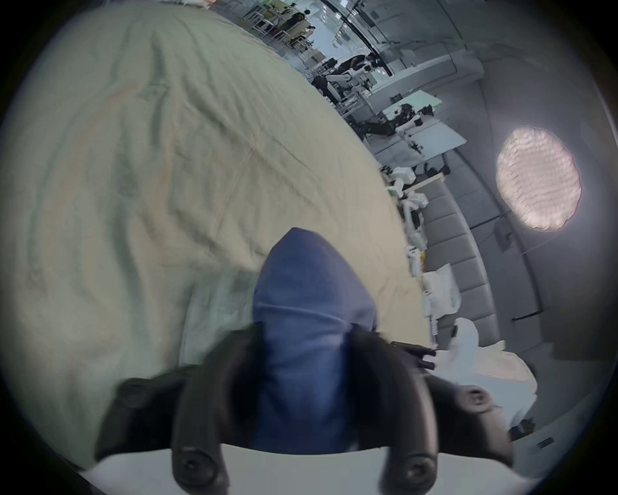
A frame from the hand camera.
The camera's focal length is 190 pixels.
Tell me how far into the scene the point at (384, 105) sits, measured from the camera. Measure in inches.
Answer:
It's 156.9 in away.
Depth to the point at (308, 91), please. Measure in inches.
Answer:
Close to 20.2 in.
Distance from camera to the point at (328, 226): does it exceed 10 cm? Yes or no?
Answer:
yes
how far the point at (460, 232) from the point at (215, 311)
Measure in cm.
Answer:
About 119.5 cm.
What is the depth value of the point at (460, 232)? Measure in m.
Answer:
I'd say 0.839 m.
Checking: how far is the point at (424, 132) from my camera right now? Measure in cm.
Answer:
Roughly 248.3 cm.
